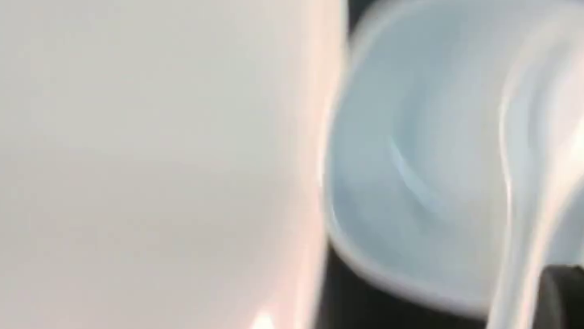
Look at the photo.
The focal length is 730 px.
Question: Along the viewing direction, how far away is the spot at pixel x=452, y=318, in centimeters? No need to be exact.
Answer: 29 centimeters.

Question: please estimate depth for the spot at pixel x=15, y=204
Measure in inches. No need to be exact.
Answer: 12 inches, roughly.

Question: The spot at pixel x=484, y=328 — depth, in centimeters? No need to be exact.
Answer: It's 29 centimeters away.

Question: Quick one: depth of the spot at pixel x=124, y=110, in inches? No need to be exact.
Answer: It's roughly 12 inches from the lens.

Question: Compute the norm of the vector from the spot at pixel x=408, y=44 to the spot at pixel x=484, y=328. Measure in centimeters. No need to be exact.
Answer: Close to 12 centimeters.

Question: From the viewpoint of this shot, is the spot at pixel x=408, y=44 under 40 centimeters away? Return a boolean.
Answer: true

